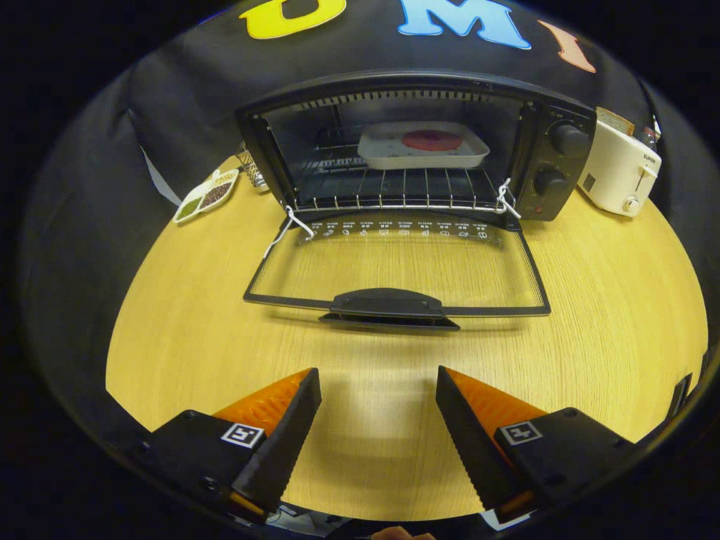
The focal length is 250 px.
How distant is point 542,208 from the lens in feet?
0.711

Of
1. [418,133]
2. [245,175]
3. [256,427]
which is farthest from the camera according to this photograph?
[245,175]

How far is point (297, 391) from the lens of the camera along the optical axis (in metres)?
0.114

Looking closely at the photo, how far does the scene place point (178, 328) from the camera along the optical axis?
0.818 feet

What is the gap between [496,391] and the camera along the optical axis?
0.098 meters

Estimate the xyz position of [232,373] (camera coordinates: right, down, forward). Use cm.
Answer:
(-12.9, 11.4, 20.0)

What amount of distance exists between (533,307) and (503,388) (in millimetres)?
78

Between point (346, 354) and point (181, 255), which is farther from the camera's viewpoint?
point (181, 255)

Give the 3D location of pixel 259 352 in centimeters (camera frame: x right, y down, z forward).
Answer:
(-10.0, 9.0, 21.2)

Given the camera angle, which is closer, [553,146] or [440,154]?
[553,146]

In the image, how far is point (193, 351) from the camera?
0.224 meters

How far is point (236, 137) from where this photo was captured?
586 millimetres

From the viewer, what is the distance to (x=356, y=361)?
0.631ft

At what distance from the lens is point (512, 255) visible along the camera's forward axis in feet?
0.763

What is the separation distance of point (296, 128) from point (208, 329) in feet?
0.966

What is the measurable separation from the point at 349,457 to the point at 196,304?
269 mm

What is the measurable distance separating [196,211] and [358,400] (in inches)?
19.07
